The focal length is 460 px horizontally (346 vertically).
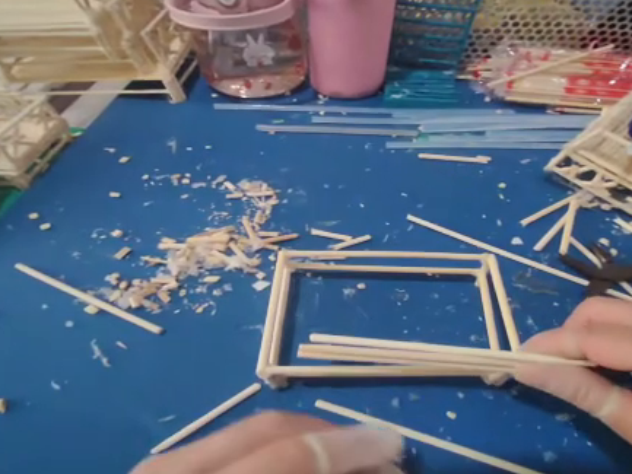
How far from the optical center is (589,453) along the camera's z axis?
239 mm

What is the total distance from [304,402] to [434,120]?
342 mm

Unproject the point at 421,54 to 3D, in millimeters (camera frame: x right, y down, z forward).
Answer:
(119, -269, 483)

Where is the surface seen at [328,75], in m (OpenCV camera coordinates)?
(0.013, -0.213, 0.438)

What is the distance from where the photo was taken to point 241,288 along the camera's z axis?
0.311 meters

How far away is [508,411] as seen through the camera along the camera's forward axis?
0.253m

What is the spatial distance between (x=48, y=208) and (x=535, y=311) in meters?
0.371

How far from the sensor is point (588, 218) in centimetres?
34.4

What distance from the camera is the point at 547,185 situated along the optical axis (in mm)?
370

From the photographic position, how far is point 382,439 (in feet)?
0.547

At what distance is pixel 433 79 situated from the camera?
46.3 centimetres

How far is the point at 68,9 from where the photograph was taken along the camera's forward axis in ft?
1.372

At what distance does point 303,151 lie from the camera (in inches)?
15.96

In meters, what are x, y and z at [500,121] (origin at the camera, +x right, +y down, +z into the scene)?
(0.182, -0.151, 0.431)

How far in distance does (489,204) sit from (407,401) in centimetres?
20.1
